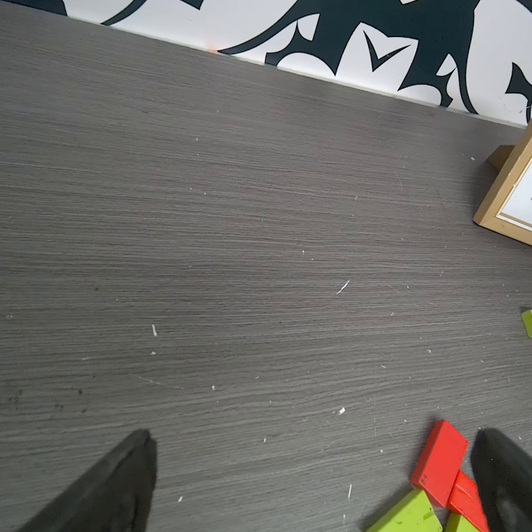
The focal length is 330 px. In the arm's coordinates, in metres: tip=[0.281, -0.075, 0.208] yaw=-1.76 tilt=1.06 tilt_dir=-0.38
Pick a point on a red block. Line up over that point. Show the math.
Red block: pixel (446, 446)
Where the gripper would land: (230, 472)
Offset right in the image ≈ 0.188 m
Offset up in the image ≈ 0.020 m
Image right, in the arm's axes = (cos(yaw), sin(yaw)) = (cos(-1.76), sin(-1.76)) = (-0.188, -0.982)
Image up, in the arm's axes = (-sin(yaw), cos(yaw)) = (0.982, -0.188)
Move = offset right × image right + offset up × image up = 0.188 × (-0.188, -0.982) + 0.020 × (0.982, -0.188) = (-0.016, -0.188) m
Goal = tip + move = (0.281, -0.075) + (-0.016, -0.188) = (0.265, -0.263) m
Distance to move = √((-0.016)² + (-0.188)²) = 0.189 m
Lined up before the move (within 0.02 m)? 0.189 ≥ 0.02, so no
